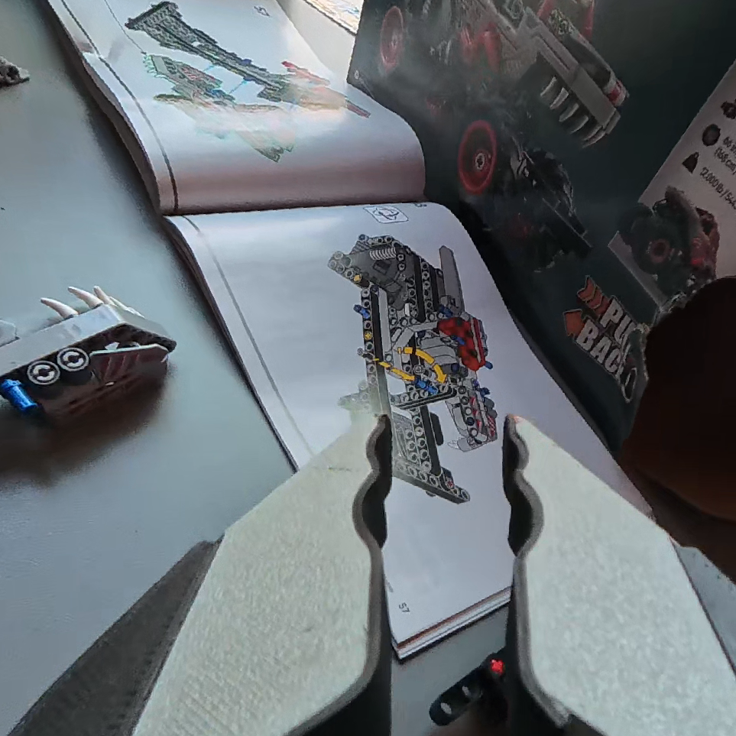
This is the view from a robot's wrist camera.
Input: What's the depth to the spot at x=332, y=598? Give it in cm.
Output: 8.1 centimeters.
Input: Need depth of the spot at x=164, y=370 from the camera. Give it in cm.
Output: 21.6 centimeters.
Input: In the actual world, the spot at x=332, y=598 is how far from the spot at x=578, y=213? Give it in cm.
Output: 21.1 centimeters.
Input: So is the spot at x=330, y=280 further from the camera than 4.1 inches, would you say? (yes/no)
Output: Yes.
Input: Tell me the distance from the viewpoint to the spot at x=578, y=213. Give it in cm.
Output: 24.9 centimeters.
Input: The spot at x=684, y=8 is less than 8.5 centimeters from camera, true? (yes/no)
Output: No.
